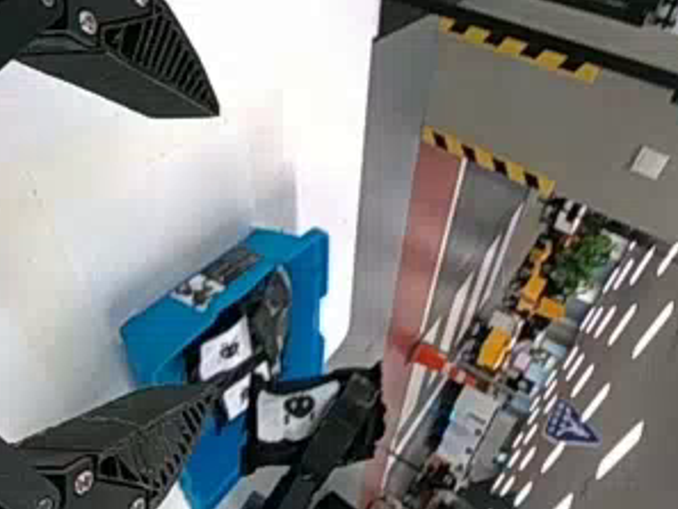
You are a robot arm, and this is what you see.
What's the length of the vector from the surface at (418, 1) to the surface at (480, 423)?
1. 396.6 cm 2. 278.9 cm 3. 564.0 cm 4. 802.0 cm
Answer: 4
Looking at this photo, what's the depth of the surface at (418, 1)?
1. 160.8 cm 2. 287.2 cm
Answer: 1
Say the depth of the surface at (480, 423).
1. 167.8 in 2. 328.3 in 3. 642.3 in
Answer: 2
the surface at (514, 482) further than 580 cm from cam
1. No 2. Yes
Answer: 2
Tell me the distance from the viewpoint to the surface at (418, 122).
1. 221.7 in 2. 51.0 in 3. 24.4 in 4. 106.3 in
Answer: 4
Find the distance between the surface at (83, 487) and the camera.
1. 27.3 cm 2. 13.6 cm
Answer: 2
